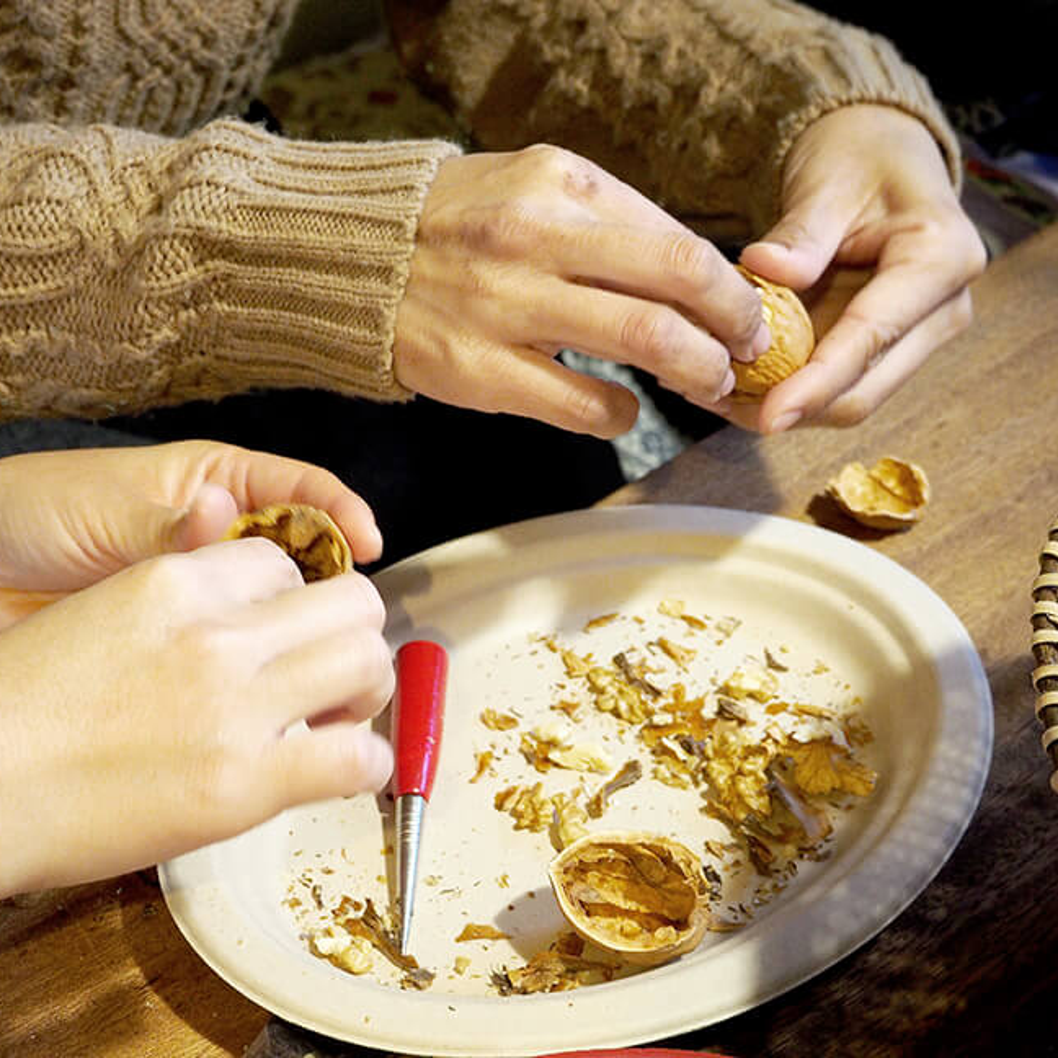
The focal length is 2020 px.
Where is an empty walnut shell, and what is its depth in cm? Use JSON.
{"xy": [632, 895], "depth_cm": 60.4}
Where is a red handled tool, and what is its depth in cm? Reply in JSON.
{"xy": [417, 758], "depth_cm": 64.2}
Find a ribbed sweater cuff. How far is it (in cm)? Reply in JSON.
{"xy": [309, 255], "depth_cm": 66.1}
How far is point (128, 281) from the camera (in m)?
0.69
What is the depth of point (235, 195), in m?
0.67
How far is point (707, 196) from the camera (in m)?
0.81
